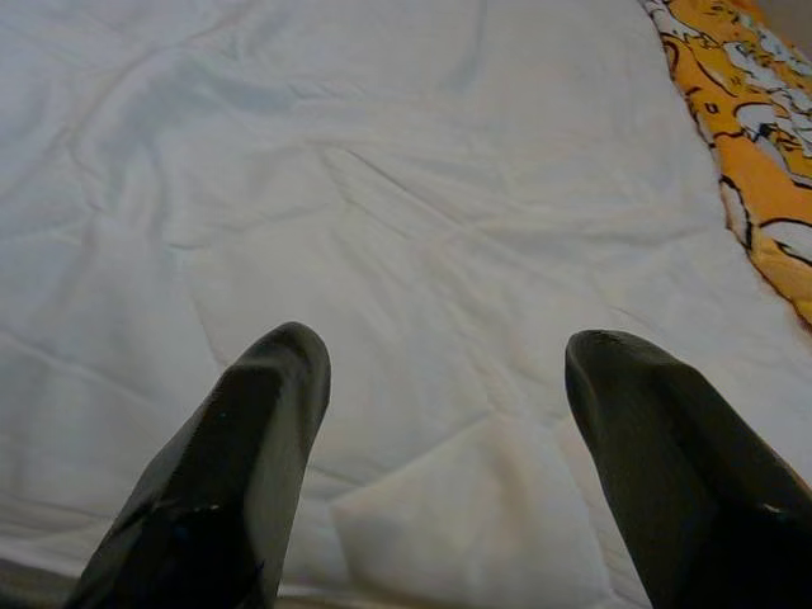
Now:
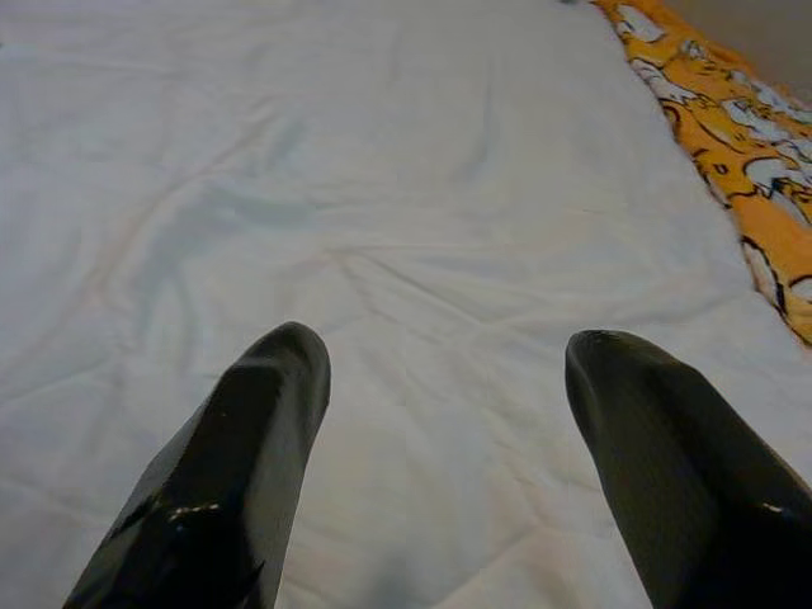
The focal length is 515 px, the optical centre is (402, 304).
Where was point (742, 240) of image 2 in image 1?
[721, 179]
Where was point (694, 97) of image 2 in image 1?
[696, 35]
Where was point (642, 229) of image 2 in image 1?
[624, 157]
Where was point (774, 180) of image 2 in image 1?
[762, 125]
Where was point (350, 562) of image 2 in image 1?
hidden
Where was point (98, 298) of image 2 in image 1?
[68, 158]
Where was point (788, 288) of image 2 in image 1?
[758, 228]
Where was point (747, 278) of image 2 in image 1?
[720, 214]
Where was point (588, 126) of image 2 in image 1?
[583, 51]
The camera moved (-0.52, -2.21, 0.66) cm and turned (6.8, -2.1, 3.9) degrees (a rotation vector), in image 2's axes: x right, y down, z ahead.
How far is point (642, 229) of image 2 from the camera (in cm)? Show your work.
In image 1: (624, 157)
Lens distortion: small
Without the rotation = (624, 157) rotated by (-6.8, 2.1, -3.9) degrees = (632, 204)
Disparity in y = 204 - 229 = -25 px
Pixels from centre = 204 - 304 = -100 px
Depth = (focal length * move down - pixels from centre * move ahead) / disparity = (515 * (-2.21) - (-100) * 0.66) / (-25) = (-1138.15 - (-66)) / (-25) = -1072.15 / (-25) = 42.9 cm
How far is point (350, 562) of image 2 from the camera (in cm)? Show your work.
In image 1: hidden, so can't triangulate
Depth: about 19.0 cm
